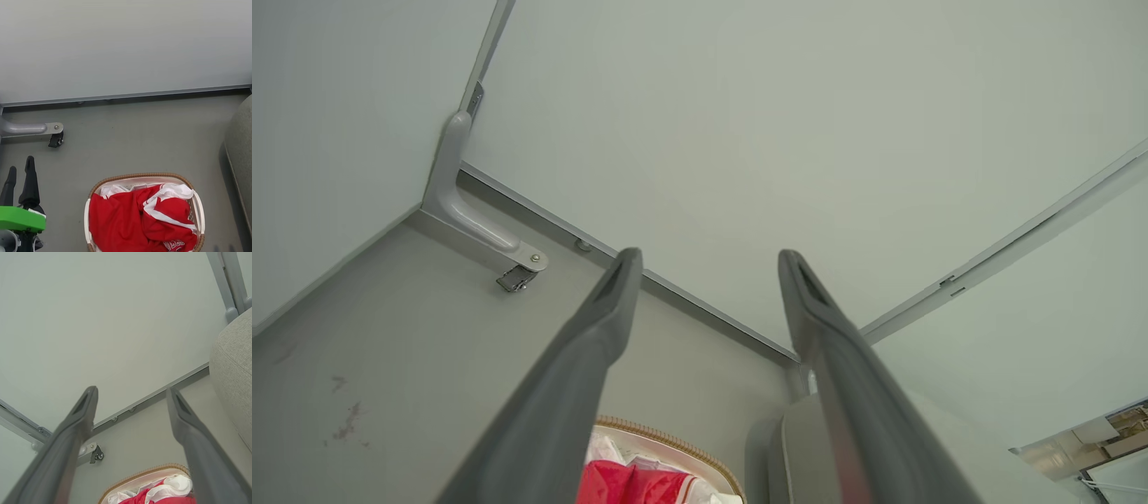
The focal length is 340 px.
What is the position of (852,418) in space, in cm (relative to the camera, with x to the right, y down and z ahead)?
(2.8, 3.3, 6.1)

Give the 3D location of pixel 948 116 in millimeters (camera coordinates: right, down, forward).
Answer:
(415, -206, 557)

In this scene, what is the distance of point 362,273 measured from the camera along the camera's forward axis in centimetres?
48.0

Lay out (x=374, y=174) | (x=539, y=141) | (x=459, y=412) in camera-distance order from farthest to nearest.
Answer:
(x=539, y=141) → (x=459, y=412) → (x=374, y=174)

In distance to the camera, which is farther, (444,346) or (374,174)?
(444,346)

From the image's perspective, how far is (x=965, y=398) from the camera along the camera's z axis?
102.8 cm

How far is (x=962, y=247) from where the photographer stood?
712 millimetres

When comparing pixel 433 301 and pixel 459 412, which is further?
pixel 433 301

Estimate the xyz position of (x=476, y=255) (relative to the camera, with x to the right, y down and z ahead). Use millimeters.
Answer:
(-414, 29, 614)

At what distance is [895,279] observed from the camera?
76.8cm

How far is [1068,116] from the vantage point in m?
0.542

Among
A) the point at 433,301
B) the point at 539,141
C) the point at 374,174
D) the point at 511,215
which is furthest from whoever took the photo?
the point at 511,215

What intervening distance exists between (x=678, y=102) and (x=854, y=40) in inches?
11.09

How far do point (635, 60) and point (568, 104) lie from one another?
0.442ft

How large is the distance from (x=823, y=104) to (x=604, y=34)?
359 mm

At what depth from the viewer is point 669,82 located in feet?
1.773

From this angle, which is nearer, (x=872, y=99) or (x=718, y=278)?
(x=872, y=99)

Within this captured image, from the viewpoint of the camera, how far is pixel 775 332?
879 millimetres

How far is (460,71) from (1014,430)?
1.818 meters

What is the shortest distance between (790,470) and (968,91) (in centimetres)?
70.5

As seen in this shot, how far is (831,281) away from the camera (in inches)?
30.45

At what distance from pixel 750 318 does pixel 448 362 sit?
0.622 metres

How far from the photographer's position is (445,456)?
0.409m
